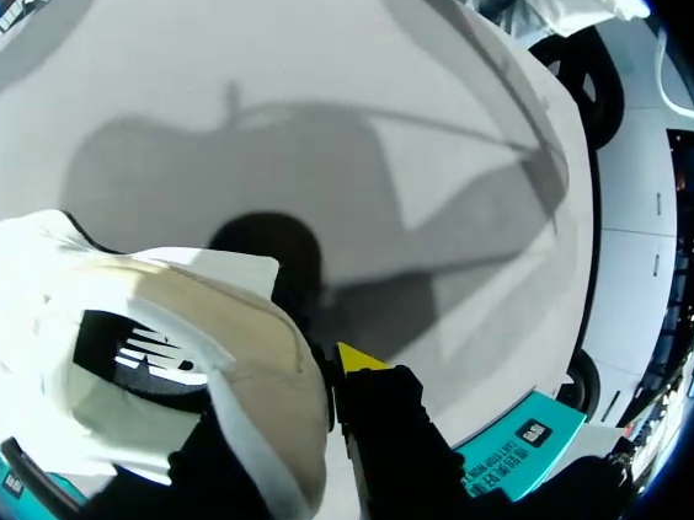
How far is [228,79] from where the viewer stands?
12.5 centimetres

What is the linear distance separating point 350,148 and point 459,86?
0.484ft

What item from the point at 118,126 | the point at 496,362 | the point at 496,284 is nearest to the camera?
the point at 118,126

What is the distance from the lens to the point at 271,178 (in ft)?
0.482

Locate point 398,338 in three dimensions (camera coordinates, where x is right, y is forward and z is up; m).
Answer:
(0.041, 0.198, -0.063)

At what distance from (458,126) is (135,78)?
10.32 inches

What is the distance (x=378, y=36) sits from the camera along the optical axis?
15.8 centimetres

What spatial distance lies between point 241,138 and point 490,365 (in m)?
0.338

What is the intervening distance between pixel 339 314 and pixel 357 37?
0.709 ft

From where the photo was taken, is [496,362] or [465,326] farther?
[496,362]

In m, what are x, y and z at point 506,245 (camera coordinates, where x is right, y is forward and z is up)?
(0.171, 0.241, 0.014)

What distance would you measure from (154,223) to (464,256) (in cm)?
23.8

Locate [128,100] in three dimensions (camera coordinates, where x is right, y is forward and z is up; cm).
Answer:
(-14.0, 9.9, 10.4)

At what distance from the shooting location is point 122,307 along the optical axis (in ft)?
0.218

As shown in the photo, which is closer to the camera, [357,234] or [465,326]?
[357,234]

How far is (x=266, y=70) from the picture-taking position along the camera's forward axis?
0.133 metres

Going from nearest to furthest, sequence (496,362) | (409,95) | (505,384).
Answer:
1. (409,95)
2. (496,362)
3. (505,384)

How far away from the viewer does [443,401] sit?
23.8cm

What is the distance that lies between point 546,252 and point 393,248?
273 millimetres

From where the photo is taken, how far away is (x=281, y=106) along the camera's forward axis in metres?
0.141

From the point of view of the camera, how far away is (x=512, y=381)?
30.3 centimetres

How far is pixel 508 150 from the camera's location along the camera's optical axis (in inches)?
9.10
